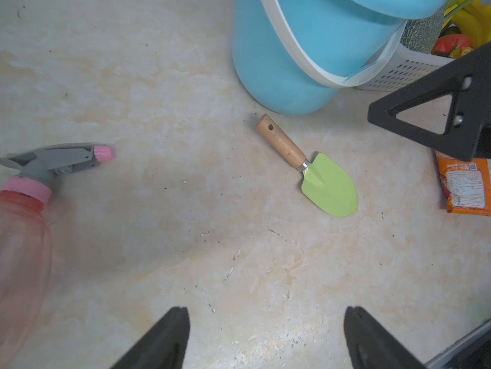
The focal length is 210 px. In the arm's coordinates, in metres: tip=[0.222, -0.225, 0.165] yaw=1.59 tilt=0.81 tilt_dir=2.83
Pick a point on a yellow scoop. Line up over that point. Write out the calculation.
Yellow scoop: at (328, 187)
Where the gripper would land: (217, 281)
Offset right in the picture ~ 0.151 m
Offset up in the picture ~ 0.116 m
Picture right, in the arm's axes = (cos(yaw), sin(yaw)) = (cos(1.59), sin(1.59)) = (-0.019, 1.000)
Picture up, in the arm's axes = (-sin(yaw), cos(yaw)) = (-1.000, -0.019)
Move = offset right * picture right + offset up * picture up = 0.151 * (-0.019, 1.000) + 0.116 * (-1.000, -0.019) = (-0.119, 0.149) m
New position = tip + move = (0.222, -0.225) + (-0.119, 0.149) = (0.103, -0.076) m
Length of the move = sqrt((-0.119)**2 + 0.149**2) = 0.191 m
Lined up to begin with (within 0.02 m)? 0.191 >= 0.02, so no
